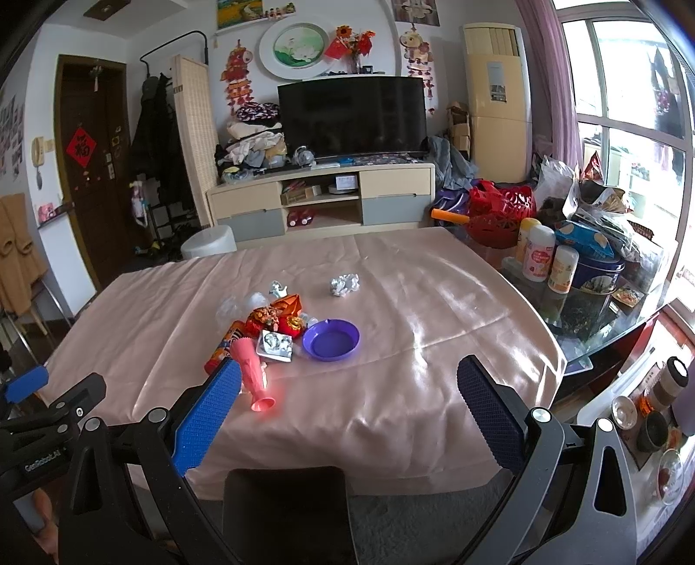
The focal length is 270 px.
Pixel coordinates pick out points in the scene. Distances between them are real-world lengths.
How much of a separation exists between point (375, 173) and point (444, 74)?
121.6 centimetres

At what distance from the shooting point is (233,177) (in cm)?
161.8

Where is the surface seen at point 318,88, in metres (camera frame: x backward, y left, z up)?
(-1.538, 0.208, 1.419)

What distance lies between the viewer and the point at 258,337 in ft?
1.03

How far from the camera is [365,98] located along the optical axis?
1.60 metres

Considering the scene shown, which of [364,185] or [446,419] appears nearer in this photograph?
[446,419]

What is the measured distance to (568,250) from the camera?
1.181 feet

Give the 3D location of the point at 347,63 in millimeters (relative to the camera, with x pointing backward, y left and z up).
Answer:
(-1533, -2, 1705)

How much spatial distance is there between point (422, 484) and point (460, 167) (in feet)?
5.89

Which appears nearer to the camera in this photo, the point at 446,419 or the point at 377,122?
the point at 446,419

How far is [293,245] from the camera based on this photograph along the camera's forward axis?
668 millimetres

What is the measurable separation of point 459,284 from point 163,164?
2.29 meters

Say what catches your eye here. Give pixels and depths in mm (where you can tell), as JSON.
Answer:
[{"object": "tin", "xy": [597, 278]}, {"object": "foil ball", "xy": [345, 285], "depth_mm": 454}, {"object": "red basket", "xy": [500, 222], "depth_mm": 496}, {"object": "foil packet", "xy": [274, 344], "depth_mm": 312}, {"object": "cup", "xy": [252, 374], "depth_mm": 277}, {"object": "dish", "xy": [330, 340], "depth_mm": 363}]

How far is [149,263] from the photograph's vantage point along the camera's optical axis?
5.715ft

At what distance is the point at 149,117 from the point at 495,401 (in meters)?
2.53

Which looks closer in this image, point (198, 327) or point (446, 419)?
point (446, 419)

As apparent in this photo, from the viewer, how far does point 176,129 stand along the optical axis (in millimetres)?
1502

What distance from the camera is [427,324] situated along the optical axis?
1.216 ft
